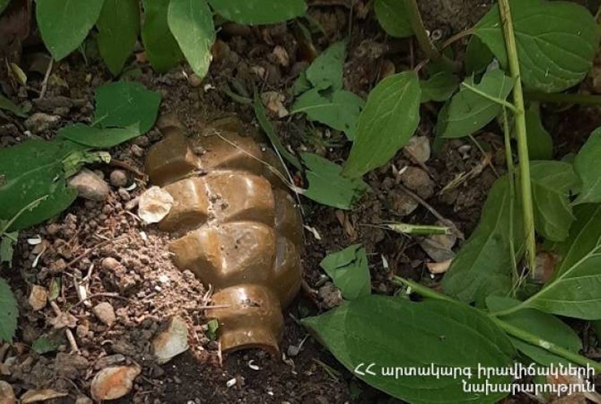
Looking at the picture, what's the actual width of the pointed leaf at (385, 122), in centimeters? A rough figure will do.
2 centimeters
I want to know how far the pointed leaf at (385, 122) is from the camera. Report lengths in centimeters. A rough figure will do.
42 centimeters
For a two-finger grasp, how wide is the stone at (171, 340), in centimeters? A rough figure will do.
1 centimeter
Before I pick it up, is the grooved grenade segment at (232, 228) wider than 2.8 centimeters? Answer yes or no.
yes
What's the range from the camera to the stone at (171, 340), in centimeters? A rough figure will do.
41 centimeters
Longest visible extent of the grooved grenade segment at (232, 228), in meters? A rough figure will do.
0.08 meters
